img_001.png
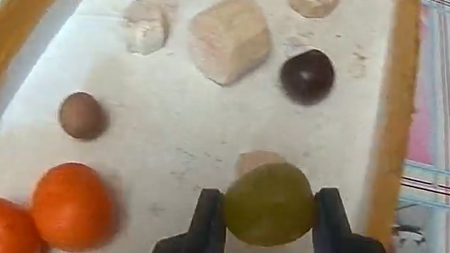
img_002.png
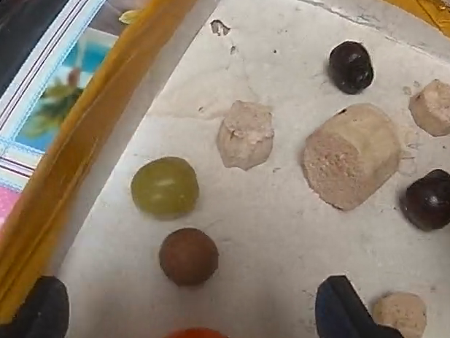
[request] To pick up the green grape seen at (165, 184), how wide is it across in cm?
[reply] 2.5 centimeters.
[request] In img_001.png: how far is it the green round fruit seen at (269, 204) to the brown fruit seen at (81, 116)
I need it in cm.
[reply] 10.9 centimeters.
